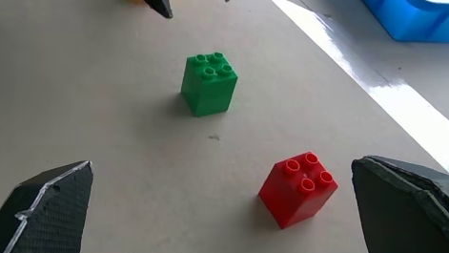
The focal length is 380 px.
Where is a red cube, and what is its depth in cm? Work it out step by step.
Pixel: (297, 187)
Opposite edges: (268, 207), (325, 168)
Apparent span = √((325 − 268)² + (207 − 168)²) = 69 px
True span ≈ 4.5 cm
Distance from the camera = focal length × true span ÷ apparent span = 380 × 4.5 ÷ 69 = 24.8 cm
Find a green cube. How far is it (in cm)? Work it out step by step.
Pixel: (209, 82)
Opposite edges: (205, 55), (212, 112)
Apparent span = √((212 − 205)² + (112 − 55)²) = 57 px
True span ≈ 4.5 cm
Distance from the camera = focal length × true span ÷ apparent span = 380 × 4.5 ÷ 57 = 30.0 cm
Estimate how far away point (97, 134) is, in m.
0.265
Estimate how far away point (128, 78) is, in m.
0.312
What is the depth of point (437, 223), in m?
0.065
